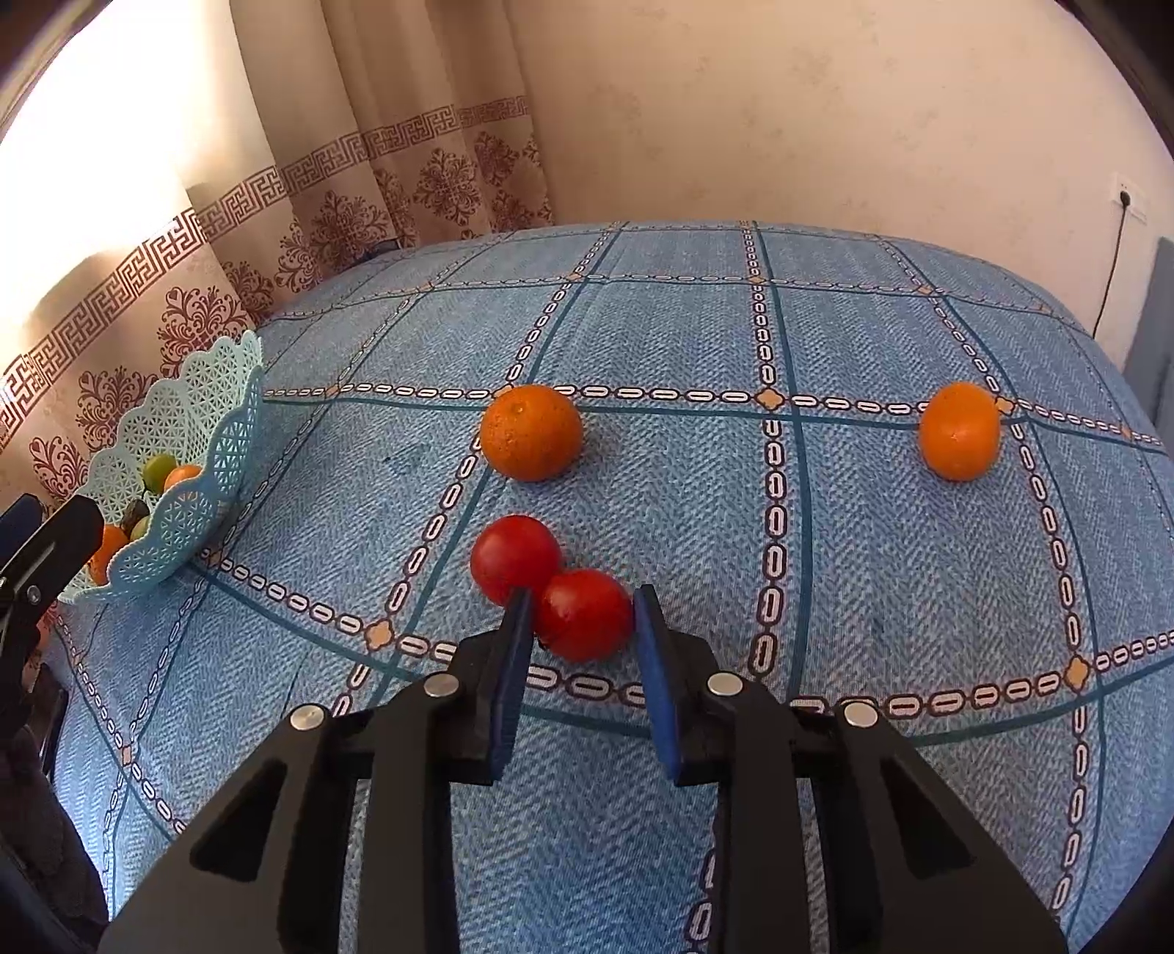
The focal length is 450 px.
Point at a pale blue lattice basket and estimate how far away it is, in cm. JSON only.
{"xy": [197, 415], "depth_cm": 25.1}
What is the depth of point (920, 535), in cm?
12.8
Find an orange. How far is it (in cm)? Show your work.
Pixel: (532, 432)
Opposite edges: (480, 432), (582, 432)
Size in pixels = 582 - 480 = 102 px
Actual size ~ 3.8 cm
Distance = focal length * actual size / size in pixels = 450 * 3.8 / 102 = 16.8 cm
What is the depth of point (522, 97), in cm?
72.3
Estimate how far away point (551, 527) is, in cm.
16.3
